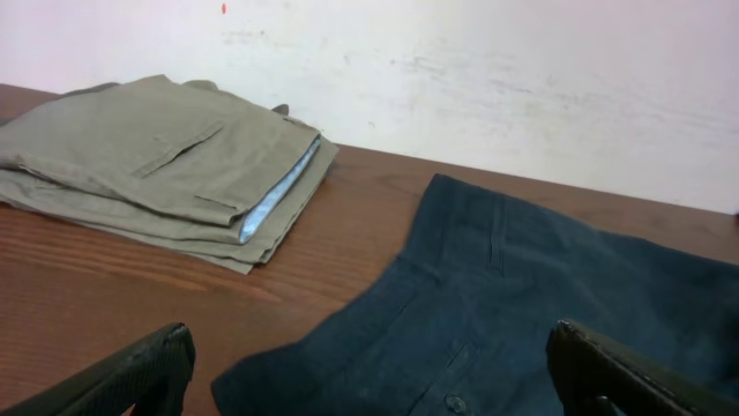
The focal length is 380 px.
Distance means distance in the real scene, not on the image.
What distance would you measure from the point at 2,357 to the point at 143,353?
0.822ft

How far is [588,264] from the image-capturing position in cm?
43.3

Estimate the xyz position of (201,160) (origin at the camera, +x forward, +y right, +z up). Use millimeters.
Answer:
(407, -187, 53)

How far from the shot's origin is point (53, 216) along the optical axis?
341 millimetres

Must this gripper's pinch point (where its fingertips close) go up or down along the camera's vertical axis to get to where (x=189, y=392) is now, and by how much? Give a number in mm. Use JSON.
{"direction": "down", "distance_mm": 83}

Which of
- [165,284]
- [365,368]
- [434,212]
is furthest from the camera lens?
[434,212]

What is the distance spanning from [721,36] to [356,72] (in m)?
0.514

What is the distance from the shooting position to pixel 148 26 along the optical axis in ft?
1.667

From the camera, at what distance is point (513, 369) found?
29.2 cm

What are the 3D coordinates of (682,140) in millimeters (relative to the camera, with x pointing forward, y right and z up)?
(603, 504, 112)

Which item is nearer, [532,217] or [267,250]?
[267,250]

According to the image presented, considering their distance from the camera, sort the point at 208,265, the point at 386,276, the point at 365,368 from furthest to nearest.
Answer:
1. the point at 386,276
2. the point at 208,265
3. the point at 365,368

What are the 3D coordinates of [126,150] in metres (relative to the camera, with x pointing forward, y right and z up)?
(0.381, -0.252, 0.060)

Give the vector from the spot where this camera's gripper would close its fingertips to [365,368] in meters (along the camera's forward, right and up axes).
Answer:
(0.179, -0.004, -0.083)

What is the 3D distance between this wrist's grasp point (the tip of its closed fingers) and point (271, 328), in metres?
0.216

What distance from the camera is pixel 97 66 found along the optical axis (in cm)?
53.7

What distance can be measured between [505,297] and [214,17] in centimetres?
50.5

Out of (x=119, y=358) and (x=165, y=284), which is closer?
(x=119, y=358)

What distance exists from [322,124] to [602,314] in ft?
1.450

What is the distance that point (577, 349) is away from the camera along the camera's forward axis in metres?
0.083

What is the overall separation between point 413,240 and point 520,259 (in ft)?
0.389

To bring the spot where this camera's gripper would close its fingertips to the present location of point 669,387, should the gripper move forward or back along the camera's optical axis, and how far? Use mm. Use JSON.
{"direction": "back", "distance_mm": 32}

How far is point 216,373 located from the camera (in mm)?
250

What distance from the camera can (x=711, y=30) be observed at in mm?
517

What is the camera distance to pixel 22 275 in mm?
284

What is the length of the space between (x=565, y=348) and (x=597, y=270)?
15.81 inches

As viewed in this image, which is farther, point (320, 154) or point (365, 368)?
point (320, 154)
